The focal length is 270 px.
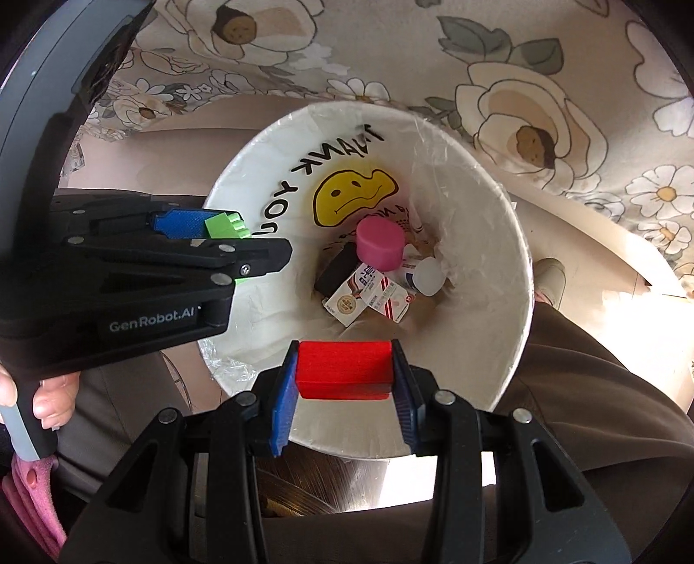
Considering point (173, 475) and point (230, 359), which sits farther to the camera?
point (230, 359)

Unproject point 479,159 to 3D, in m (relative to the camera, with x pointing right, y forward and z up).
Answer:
(0.088, 0.143, 0.081)

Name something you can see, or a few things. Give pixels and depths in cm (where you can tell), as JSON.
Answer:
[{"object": "white trash bin", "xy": [490, 243], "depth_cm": 16.3}, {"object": "white bottle", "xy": [427, 276], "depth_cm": 33.2}, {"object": "pink cylinder", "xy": [380, 243], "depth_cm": 34.0}, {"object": "floral cloth", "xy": [521, 87]}, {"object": "red block", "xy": [345, 369], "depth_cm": 10.4}, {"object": "green brick", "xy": [228, 226], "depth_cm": 13.8}]

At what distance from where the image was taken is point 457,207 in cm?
18.5

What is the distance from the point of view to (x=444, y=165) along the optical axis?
0.502 ft

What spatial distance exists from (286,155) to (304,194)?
0.188 ft

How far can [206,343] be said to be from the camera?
0.196m

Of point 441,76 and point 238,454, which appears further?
point 441,76

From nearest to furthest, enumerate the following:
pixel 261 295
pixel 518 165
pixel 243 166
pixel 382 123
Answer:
pixel 518 165, pixel 382 123, pixel 243 166, pixel 261 295

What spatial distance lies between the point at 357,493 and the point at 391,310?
250 millimetres

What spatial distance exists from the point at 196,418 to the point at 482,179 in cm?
17.8

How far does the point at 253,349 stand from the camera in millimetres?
237

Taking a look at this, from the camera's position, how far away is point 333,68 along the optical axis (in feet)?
0.367

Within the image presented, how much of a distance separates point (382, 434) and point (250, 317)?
0.167m

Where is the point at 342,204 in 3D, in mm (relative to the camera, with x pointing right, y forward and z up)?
(-2, 302, 93)

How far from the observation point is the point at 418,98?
12.7 cm

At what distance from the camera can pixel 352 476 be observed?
0.910 feet

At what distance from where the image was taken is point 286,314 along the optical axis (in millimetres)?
317
